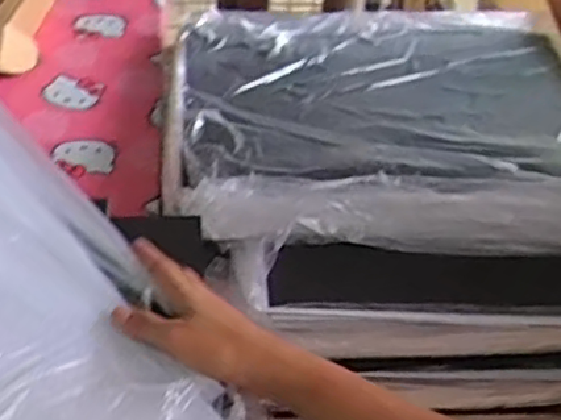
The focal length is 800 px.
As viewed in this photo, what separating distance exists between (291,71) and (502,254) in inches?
14.28

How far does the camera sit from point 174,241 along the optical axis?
81.5cm

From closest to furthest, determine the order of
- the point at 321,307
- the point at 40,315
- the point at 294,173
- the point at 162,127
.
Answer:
1. the point at 40,315
2. the point at 321,307
3. the point at 294,173
4. the point at 162,127

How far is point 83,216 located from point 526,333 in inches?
18.91

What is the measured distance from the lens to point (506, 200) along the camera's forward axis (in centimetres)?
90.4

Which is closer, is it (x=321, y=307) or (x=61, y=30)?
(x=321, y=307)

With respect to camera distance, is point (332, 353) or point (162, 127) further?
point (162, 127)

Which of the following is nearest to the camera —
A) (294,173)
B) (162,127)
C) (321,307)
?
(321,307)

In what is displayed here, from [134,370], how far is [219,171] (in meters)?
0.374

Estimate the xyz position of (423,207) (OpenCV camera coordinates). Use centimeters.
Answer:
(15.2, -0.2, 88.9)

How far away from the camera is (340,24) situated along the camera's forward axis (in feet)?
3.831

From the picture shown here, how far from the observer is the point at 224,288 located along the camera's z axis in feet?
2.770

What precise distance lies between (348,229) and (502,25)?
55.3 centimetres

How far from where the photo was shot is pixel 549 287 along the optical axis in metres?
0.961

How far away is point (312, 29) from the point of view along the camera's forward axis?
3.826 ft

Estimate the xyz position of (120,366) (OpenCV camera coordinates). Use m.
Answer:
(-0.110, 0.108, 0.537)

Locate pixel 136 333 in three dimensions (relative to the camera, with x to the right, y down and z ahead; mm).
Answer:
(-103, 88, 559)

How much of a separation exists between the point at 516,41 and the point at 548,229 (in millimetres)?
427

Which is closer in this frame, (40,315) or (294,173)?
(40,315)

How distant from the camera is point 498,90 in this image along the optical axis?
1.110 metres

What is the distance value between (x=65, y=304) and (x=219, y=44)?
61.5 centimetres

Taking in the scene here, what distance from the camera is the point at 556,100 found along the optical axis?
1.138 meters

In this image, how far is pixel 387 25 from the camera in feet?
3.972
